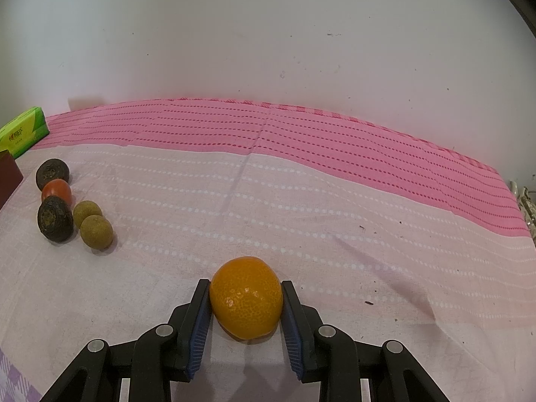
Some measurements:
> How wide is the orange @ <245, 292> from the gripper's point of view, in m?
0.033 m.
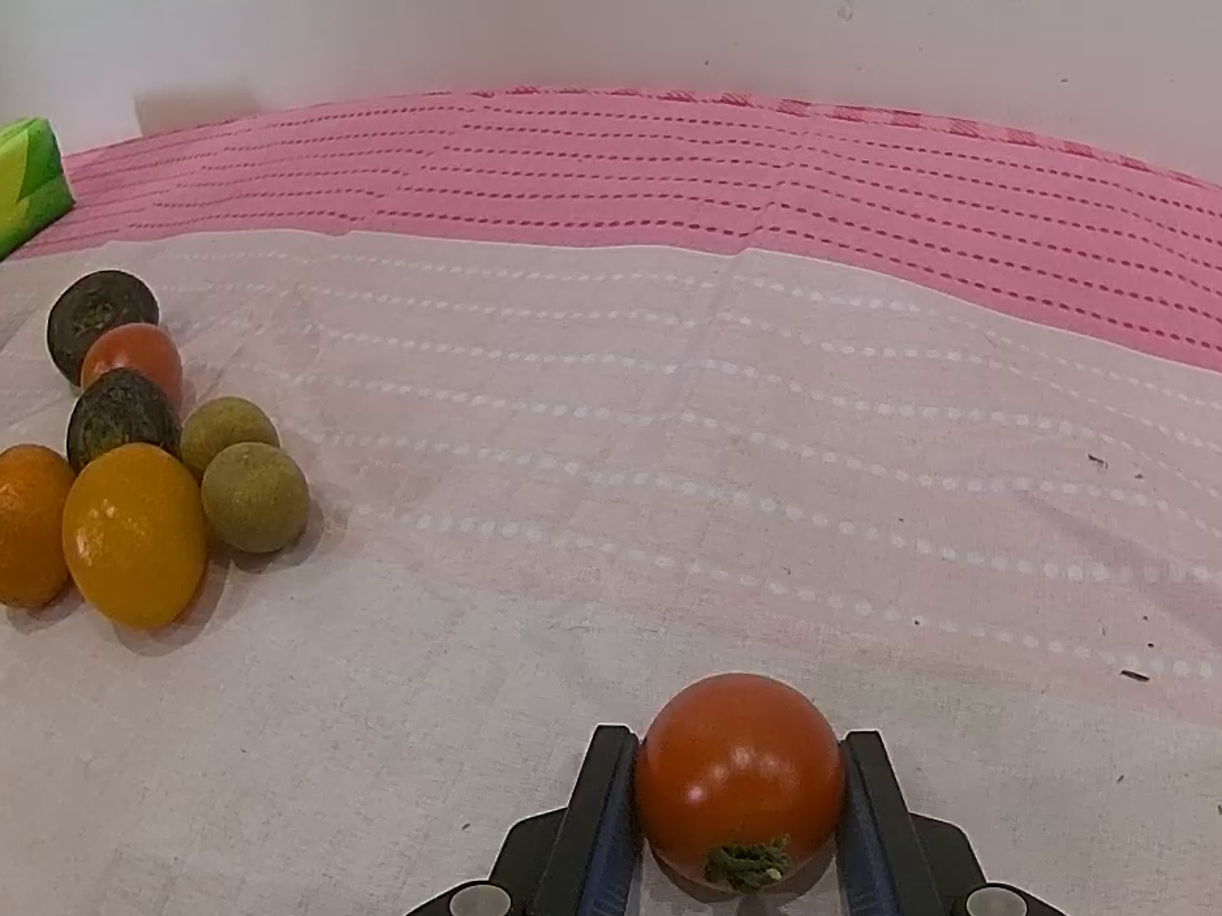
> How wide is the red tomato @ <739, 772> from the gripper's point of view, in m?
0.029 m.
